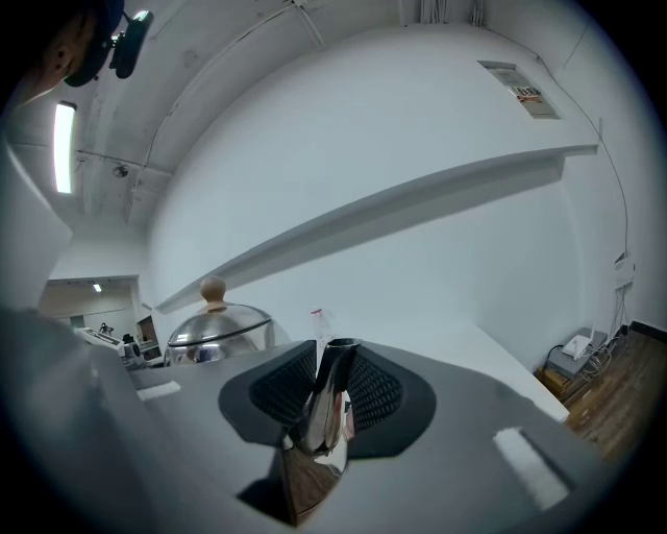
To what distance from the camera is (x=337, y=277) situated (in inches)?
31.71

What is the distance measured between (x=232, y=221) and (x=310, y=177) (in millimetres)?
550

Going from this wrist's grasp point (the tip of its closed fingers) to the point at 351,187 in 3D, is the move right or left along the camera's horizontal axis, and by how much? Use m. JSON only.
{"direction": "right", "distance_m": 0.080}

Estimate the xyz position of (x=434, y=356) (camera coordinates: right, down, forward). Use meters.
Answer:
(0.504, 0.462, 0.649)

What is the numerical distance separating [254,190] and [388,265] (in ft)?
2.671

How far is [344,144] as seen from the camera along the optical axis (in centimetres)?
60.4

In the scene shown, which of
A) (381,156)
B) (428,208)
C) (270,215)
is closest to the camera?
(381,156)

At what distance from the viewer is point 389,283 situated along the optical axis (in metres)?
0.721

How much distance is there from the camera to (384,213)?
0.716 meters

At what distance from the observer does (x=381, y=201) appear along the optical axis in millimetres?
681

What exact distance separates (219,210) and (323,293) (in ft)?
2.917

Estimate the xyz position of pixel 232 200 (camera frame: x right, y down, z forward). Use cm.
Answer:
(-62.7, -39.6, 84.4)

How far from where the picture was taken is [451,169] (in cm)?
47.7

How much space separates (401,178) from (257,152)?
83.0cm

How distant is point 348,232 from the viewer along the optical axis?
0.777m

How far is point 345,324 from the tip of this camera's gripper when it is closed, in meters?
0.745

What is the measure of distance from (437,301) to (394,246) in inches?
13.00

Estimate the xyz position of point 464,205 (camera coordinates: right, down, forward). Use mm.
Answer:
(608, -272, 586)

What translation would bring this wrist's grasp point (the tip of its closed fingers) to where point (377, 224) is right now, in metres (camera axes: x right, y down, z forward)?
(0.218, -0.243, 0.621)

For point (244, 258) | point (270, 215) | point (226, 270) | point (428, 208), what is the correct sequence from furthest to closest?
point (226, 270) → point (244, 258) → point (270, 215) → point (428, 208)

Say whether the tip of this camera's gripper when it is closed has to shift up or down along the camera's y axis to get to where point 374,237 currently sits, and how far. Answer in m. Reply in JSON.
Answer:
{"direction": "up", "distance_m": 0.183}

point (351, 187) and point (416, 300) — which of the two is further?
point (416, 300)

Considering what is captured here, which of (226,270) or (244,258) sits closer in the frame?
(244,258)

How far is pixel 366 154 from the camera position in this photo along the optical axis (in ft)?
1.885

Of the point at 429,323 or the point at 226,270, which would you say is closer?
the point at 429,323

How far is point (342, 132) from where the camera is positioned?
606mm

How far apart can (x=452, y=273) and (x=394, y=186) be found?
1.539 feet
